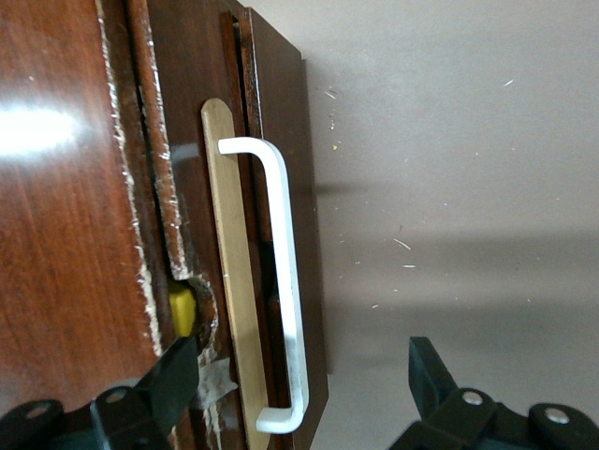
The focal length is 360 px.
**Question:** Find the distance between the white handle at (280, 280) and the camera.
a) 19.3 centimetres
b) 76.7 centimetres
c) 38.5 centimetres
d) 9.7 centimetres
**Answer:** a)

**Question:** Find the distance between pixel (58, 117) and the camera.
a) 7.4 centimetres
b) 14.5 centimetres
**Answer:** b)

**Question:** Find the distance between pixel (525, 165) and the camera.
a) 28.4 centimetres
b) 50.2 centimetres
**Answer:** a)

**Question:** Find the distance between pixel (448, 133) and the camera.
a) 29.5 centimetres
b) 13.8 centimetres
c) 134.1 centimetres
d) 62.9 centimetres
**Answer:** a)

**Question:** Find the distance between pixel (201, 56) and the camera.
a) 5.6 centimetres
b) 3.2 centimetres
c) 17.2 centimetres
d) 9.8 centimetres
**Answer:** c)

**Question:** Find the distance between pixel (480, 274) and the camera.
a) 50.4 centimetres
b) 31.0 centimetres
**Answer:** b)

